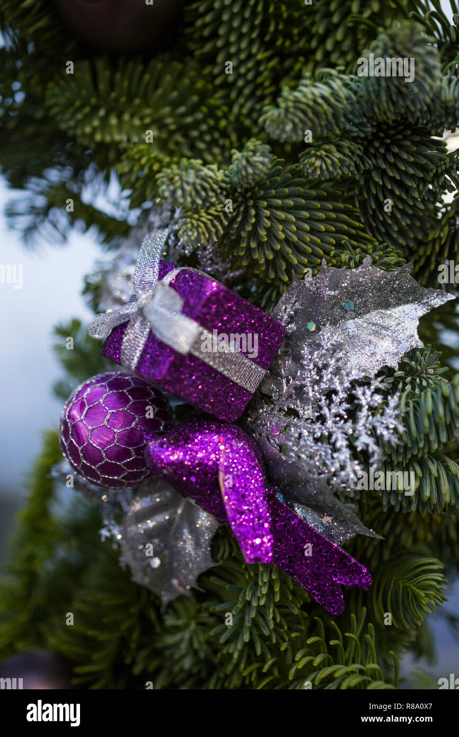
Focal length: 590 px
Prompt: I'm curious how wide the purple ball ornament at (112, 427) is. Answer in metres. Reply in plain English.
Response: 0.041 meters wide.

